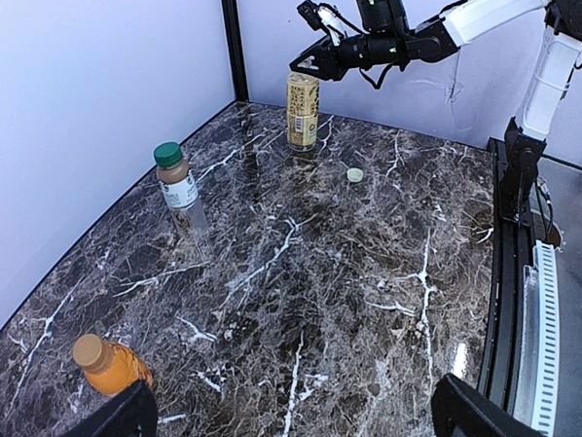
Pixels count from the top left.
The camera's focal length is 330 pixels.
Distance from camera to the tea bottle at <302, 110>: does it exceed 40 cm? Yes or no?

yes

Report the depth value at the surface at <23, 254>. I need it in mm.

469 mm

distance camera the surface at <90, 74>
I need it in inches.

20.2 in

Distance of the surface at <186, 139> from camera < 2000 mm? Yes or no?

yes

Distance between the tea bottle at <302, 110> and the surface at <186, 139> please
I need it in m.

0.323 m

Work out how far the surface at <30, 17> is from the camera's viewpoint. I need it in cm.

35.8 cm

